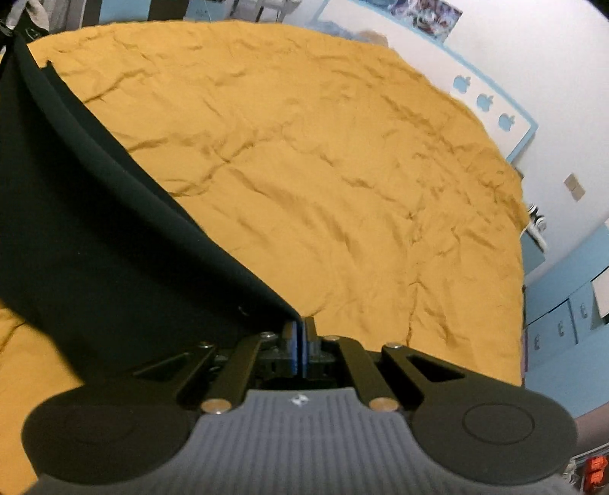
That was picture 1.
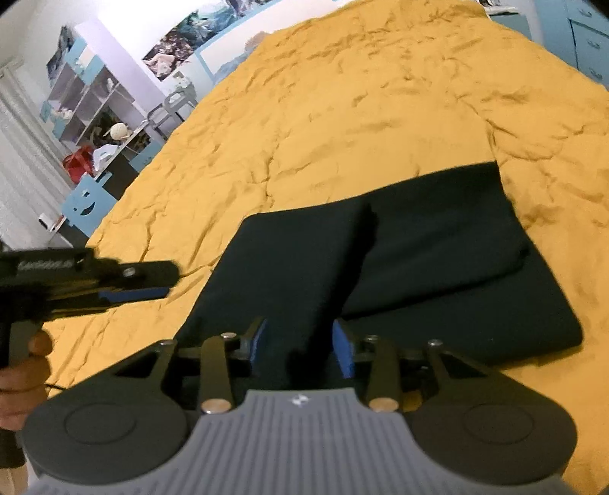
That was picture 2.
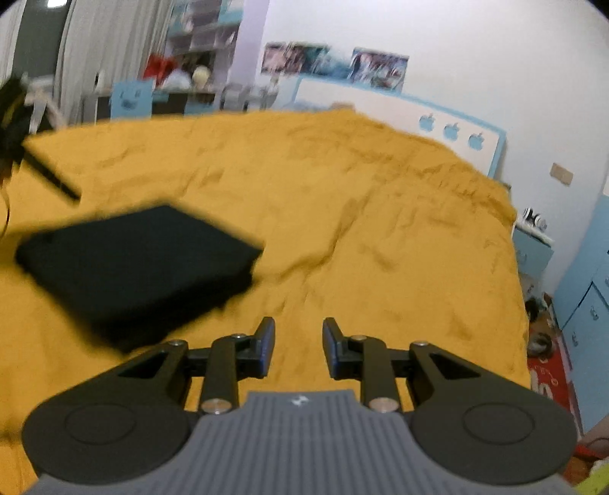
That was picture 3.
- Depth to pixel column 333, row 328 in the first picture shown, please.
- Approximately 12.3 in
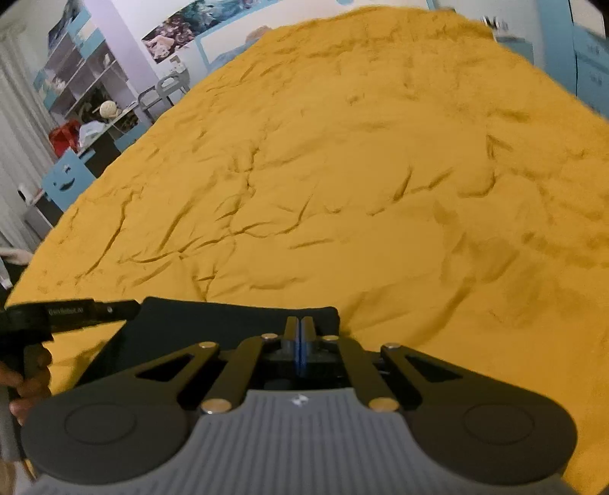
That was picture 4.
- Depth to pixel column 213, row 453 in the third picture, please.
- Approximately 1.7 in
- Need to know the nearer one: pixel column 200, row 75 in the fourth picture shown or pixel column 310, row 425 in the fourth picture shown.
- Pixel column 310, row 425 in the fourth picture shown
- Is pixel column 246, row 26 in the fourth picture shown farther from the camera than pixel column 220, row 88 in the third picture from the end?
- Yes
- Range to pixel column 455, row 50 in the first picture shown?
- Approximately 43.4 in
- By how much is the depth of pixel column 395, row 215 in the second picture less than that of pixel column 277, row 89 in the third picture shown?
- 69.2 in
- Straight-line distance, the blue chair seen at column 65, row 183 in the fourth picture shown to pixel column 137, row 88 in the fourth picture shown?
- Approximately 32.6 in
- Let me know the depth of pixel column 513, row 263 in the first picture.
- Approximately 24.6 in
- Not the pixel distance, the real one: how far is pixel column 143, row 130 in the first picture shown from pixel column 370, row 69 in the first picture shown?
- Approximately 42.1 in
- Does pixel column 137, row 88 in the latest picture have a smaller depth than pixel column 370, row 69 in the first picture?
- No
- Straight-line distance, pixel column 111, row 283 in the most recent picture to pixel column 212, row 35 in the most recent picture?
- Approximately 73.5 in
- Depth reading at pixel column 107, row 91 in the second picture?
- Approximately 60.5 in
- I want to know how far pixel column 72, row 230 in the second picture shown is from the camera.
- Approximately 65.5 in
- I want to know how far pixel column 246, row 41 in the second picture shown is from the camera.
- Approximately 55.8 in
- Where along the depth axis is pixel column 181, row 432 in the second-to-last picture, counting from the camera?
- Approximately 1.8 in
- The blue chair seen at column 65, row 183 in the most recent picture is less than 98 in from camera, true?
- Yes
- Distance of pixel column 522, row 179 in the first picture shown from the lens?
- Approximately 48.5 in
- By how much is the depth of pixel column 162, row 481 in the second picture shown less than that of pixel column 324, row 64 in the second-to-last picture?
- 65.8 in
